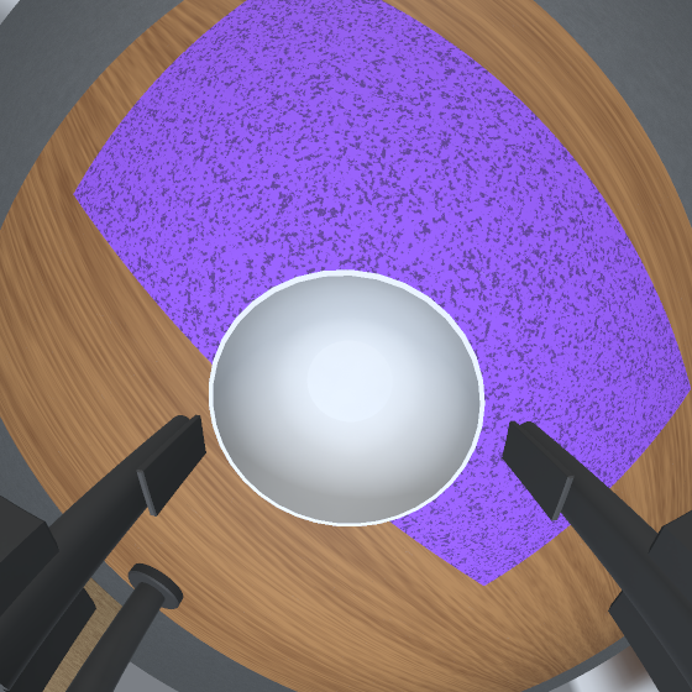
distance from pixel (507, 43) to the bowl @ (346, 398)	356 mm.
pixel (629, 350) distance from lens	224 mm.
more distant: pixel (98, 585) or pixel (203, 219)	Pixel (98, 585).
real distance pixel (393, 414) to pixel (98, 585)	2734 mm.
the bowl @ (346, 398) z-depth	246 mm.
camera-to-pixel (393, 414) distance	243 mm.
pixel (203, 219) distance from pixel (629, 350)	399 mm.
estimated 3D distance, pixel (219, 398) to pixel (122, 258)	177 mm.
